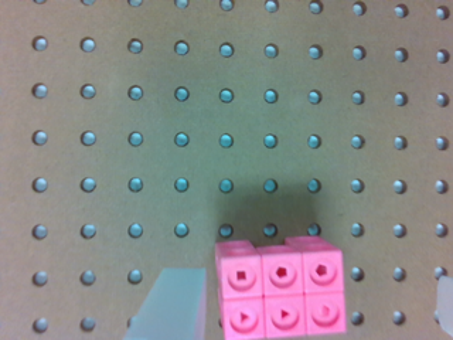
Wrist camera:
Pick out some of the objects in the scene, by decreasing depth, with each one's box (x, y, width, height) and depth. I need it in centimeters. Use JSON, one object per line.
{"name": "pink plastic block", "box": [285, 237, 43, 9], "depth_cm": 23.7}
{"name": "pink plastic block", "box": [293, 242, 51, 51], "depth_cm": 21.3}
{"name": "pink plastic block", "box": [304, 292, 43, 42], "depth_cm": 21.3}
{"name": "pink plastic block", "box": [256, 245, 47, 51], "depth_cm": 21.2}
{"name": "pink plastic block", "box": [265, 295, 41, 44], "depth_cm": 21.0}
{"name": "pink plastic block", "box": [219, 296, 46, 44], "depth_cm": 20.9}
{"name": "pink plastic block", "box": [215, 242, 48, 57], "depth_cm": 20.6}

